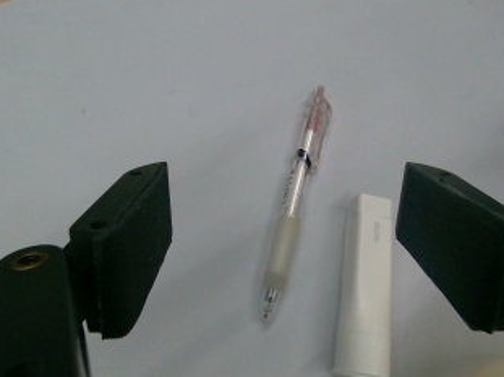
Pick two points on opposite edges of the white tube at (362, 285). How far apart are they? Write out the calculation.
Physical size ≈ 2.2 cm
Edge pixels: (342, 285), (389, 286)
Size in the image = √((389 − 342)² + (286 − 285)²) = 47 px
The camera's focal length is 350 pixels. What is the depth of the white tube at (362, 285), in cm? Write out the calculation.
Depth = focal length × physical size ÷ size in the image = 350 × 2.2 ÷ 47 = 16.4 cm
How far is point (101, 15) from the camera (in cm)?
24.3
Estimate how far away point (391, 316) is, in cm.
16.3
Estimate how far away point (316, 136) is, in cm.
21.4
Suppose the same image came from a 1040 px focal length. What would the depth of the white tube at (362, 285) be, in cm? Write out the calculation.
Depth = focal length × physical size ÷ size in the image = 1040 × 2.2 ÷ 47 = 48.7 cm
